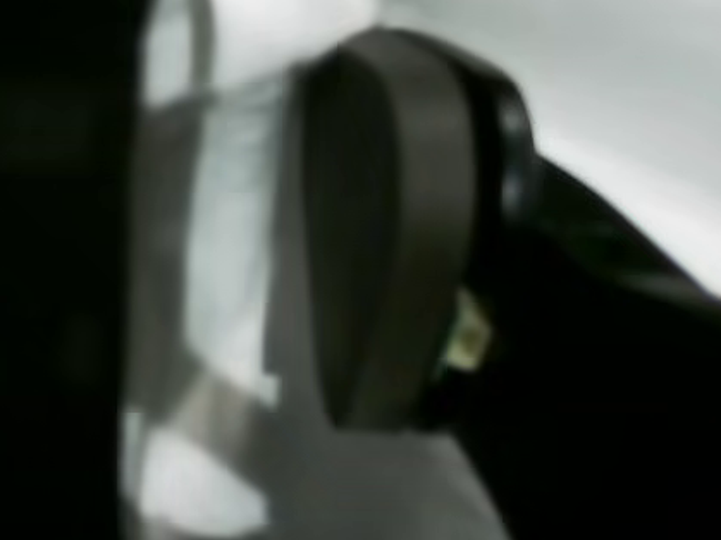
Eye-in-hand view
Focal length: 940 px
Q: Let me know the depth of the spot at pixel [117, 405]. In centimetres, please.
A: 24.6 centimetres from the camera.
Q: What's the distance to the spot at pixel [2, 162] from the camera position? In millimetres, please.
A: Looks like 276 millimetres.
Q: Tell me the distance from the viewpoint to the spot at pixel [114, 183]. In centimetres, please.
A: I'd estimate 27.5 centimetres.
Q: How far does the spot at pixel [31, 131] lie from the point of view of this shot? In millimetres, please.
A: Maybe 282 millimetres.
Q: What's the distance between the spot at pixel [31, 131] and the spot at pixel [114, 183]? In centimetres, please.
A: It comes to 3.5 centimetres.
